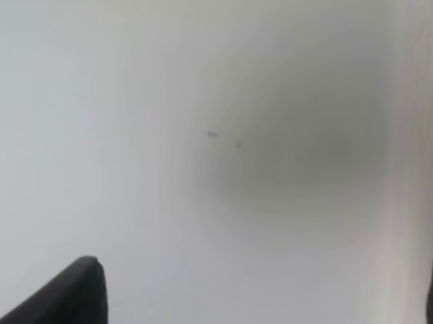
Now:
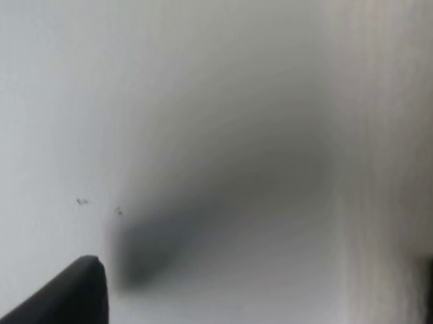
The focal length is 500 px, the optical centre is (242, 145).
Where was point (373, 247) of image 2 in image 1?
out of view
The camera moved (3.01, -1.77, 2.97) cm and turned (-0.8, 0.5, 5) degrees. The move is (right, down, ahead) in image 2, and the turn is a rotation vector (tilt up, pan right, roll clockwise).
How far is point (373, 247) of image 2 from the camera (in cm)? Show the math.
In image 1: out of view, so can't triangulate
Depth ≈ 11.7 cm
